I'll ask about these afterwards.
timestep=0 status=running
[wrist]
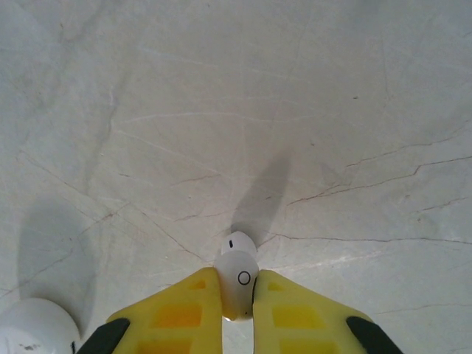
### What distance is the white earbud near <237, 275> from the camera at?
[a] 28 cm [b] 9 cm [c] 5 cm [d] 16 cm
[b]

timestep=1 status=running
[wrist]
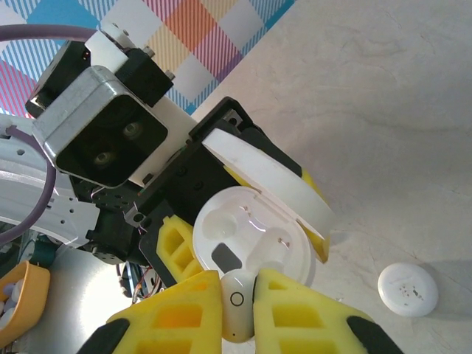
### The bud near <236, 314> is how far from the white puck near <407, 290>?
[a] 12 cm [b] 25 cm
[b]

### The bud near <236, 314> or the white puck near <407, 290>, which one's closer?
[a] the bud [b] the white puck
[a]

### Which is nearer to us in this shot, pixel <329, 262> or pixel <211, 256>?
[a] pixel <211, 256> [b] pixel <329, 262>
[a]

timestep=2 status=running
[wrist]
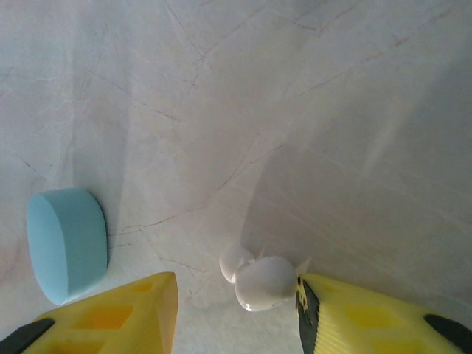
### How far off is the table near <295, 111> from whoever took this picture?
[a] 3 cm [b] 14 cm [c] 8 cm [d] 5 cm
[c]

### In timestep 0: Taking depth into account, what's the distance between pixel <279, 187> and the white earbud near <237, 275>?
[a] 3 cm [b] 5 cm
[b]

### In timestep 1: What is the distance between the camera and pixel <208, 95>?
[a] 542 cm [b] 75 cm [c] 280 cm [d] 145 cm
[b]

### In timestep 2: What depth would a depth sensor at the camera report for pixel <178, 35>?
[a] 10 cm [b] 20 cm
[a]

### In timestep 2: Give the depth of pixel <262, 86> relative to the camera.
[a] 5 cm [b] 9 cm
[b]

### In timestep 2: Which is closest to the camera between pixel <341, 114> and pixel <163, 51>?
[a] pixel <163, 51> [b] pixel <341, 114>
[b]

